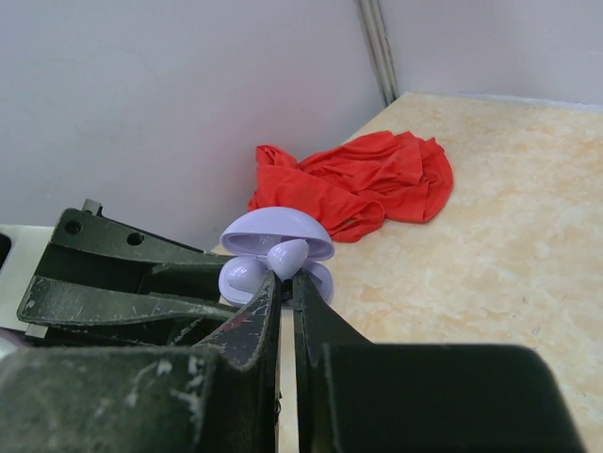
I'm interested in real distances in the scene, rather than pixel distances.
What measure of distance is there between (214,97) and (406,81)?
452 millimetres

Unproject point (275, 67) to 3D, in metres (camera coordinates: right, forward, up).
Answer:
(-0.049, 0.702, 0.309)

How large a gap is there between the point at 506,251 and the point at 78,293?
0.46m

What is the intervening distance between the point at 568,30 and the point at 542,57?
5.4 cm

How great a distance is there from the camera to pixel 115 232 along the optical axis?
0.20m

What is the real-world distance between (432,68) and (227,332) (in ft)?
2.71

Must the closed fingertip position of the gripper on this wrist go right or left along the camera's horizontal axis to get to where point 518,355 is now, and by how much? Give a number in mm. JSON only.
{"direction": "right", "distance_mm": 24}

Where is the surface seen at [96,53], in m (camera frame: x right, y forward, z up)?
(-0.299, 0.533, 0.257)

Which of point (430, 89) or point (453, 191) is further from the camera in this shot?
point (430, 89)

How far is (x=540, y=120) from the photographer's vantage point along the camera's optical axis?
0.60 m

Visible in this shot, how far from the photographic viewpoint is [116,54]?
0.55m

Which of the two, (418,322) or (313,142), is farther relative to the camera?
(313,142)

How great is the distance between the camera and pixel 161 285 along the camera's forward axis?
0.686 ft

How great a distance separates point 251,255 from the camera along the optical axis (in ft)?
0.52

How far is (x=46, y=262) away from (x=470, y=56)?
0.75 metres

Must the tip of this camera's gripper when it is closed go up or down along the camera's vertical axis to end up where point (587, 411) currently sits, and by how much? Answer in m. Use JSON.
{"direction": "down", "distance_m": 0.137}

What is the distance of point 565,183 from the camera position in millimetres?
494

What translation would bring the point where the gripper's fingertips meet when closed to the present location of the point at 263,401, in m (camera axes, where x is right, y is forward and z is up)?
(-0.001, -0.099, -0.003)

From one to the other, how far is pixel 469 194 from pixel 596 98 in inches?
10.21

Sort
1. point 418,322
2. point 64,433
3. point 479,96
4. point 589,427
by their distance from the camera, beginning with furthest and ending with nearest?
point 479,96, point 418,322, point 589,427, point 64,433

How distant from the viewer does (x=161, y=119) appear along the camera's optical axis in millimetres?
615

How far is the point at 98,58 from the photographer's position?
0.54 m

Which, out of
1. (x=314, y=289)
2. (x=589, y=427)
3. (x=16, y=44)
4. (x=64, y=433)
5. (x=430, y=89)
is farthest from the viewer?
(x=430, y=89)

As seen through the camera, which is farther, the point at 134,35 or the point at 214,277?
the point at 134,35

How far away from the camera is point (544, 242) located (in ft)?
1.46

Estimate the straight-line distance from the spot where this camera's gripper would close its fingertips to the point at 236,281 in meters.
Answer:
0.02

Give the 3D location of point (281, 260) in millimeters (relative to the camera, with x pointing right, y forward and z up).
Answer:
(-7, 135, -11)
